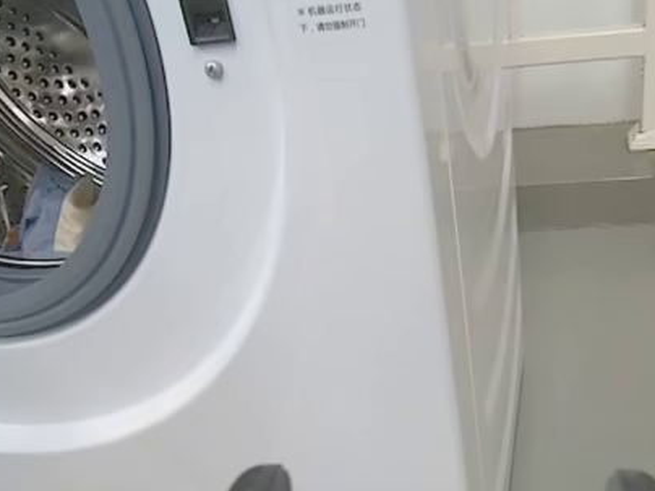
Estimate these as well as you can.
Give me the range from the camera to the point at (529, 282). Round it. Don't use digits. ninety-three centimetres
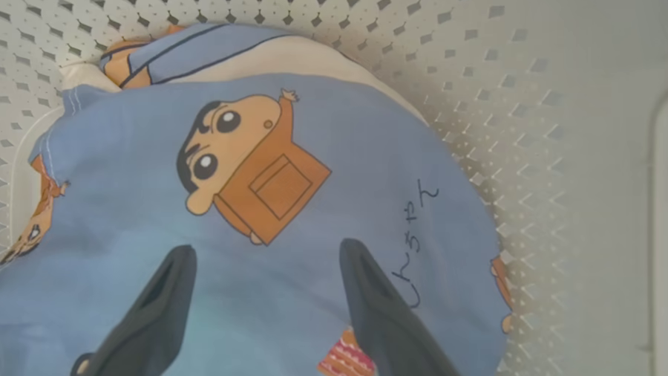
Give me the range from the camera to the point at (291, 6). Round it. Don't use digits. thirteen centimetres
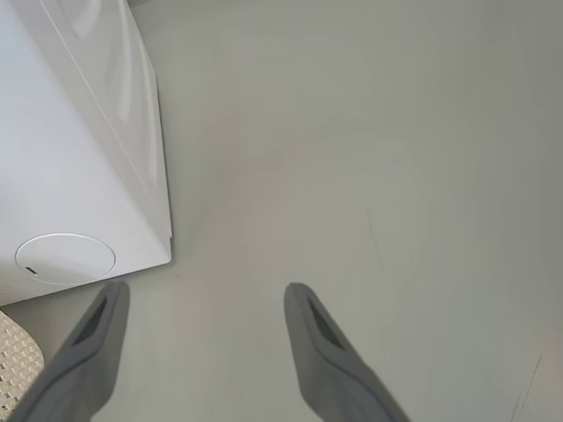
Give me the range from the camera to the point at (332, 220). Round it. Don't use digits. forty-four centimetres
